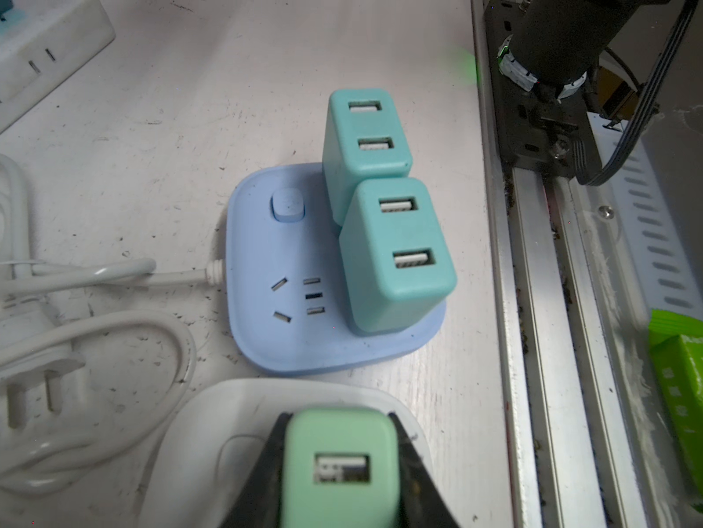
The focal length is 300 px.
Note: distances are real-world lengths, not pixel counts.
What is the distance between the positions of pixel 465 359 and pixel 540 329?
4.9 cm

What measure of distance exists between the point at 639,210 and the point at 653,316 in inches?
3.71

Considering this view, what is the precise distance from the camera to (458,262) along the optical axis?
7.17 inches

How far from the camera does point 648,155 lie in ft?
0.800

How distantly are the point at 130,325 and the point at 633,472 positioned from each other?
25.0 cm

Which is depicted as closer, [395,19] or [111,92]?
[111,92]

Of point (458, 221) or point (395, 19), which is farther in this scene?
point (395, 19)

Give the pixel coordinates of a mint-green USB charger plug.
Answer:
[339, 460]

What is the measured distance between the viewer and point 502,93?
0.237 meters

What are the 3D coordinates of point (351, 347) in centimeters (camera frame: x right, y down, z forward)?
(0.0, 3.1, 12.1)

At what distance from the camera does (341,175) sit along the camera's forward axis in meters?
0.109

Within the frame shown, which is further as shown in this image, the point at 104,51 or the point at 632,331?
the point at 104,51

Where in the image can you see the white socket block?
(209, 447)

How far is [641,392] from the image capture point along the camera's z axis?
161 millimetres

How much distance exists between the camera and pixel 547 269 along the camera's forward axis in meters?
0.190

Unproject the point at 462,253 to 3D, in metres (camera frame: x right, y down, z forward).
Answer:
(0.067, -0.007, 0.186)

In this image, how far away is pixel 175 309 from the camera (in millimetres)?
145

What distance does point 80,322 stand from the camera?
0.128 meters

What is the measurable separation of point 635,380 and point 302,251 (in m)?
0.184
